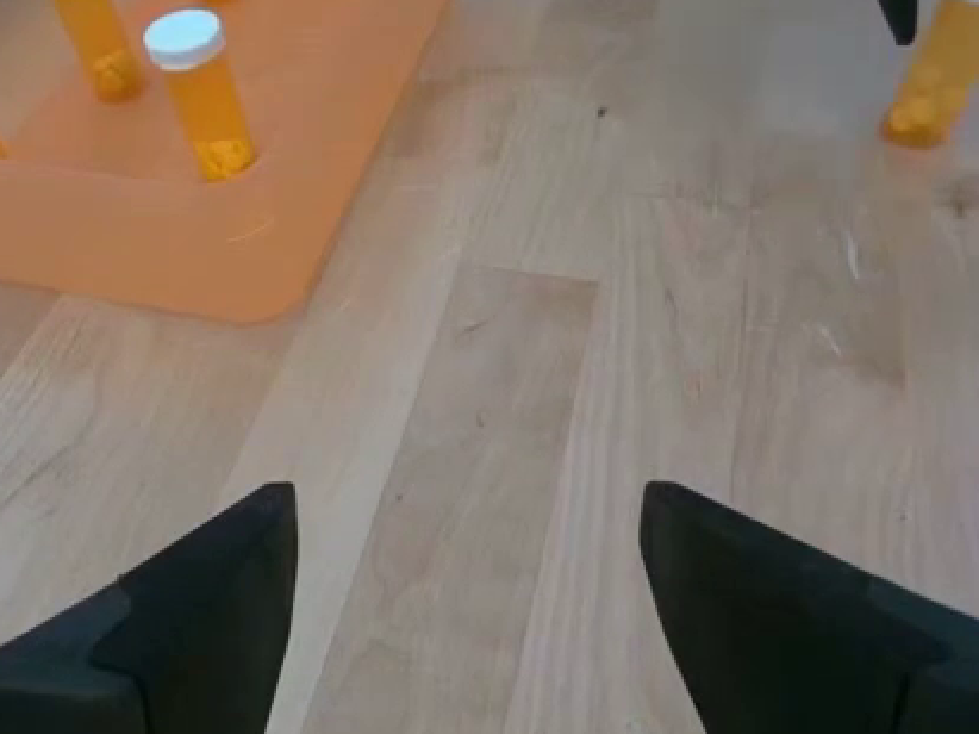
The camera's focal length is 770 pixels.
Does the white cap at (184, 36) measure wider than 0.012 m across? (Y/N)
Y
